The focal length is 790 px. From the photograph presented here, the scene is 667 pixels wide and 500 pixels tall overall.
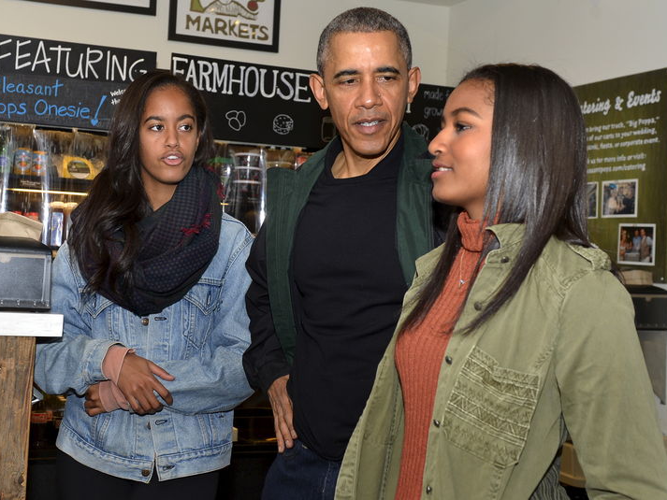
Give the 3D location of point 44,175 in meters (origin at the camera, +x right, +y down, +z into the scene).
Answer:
(-1.60, -0.42, 4.38)

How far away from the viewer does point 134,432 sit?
6.45 feet

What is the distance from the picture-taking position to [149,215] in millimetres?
2096

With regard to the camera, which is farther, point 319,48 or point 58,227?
point 58,227

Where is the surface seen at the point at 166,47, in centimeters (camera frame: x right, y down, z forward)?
(-114, -139, 542)

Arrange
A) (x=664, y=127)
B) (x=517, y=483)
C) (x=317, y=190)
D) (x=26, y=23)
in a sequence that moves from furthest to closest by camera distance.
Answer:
(x=26, y=23) → (x=664, y=127) → (x=317, y=190) → (x=517, y=483)

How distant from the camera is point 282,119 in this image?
4.83m

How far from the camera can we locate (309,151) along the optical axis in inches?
196

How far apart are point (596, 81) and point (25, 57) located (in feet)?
10.8

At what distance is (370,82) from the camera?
1.86 metres

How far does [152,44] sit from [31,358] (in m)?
4.03

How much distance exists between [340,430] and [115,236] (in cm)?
77

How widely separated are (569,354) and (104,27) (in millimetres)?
4765

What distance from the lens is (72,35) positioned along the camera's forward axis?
205 inches

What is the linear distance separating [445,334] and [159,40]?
452 cm

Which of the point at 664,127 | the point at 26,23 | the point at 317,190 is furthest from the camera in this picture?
the point at 26,23

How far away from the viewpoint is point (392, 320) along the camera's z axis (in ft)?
5.72

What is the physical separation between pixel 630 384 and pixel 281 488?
953 mm

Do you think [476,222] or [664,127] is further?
[664,127]

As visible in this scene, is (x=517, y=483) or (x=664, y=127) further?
(x=664, y=127)

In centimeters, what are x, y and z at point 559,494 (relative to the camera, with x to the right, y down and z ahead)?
(39, 42, 138)

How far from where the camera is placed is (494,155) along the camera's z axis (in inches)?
53.6

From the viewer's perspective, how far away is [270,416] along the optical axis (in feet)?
13.6
